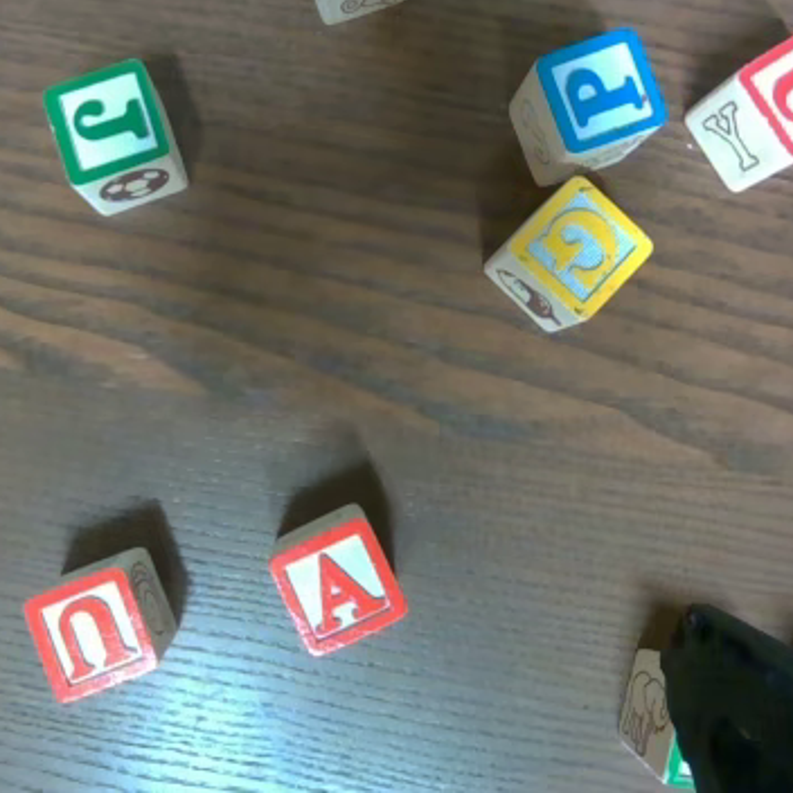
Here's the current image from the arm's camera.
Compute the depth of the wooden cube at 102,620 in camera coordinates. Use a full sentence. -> From the look of it, the wooden cube at 102,620 is 19.9 centimeters from the camera.
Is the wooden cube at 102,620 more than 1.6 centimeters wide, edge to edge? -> yes
